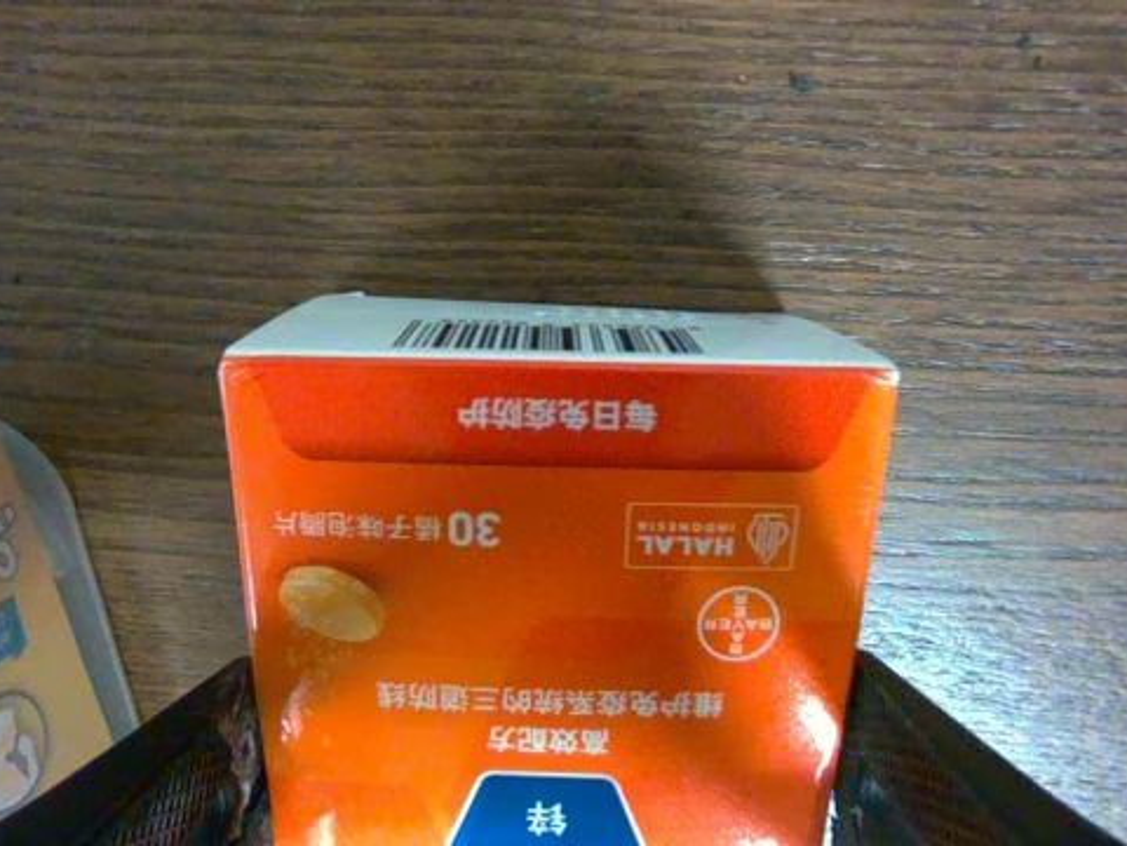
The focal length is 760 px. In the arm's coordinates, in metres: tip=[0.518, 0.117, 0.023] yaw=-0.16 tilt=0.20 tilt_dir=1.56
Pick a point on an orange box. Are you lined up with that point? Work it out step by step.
Orange box: at (562, 541)
Going straight down, the gripper lands at: (517, 700)
Offset right in the image: about 0.005 m
Offset up in the image: about 0.025 m
Image right, in the arm's axes = (cos(yaw), sin(yaw)) = (cos(-0.16), sin(-0.16)) = (0.987, -0.159)
Image up, in the arm's axes = (-sin(yaw), cos(yaw)) = (0.159, 0.987)
Move = offset right * image right + offset up * image up = 0.005 * (0.987, -0.159) + 0.025 * (0.159, 0.987) = (0.009, 0.024) m
New position = tip + move = (0.518, 0.117) + (0.009, 0.024) = (0.527, 0.141) m
Distance to move = sqrt(0.009^2 + 0.024^2) = 0.026 m
Lined up (within 0.02 m)? 0.026 >= 0.02, so no
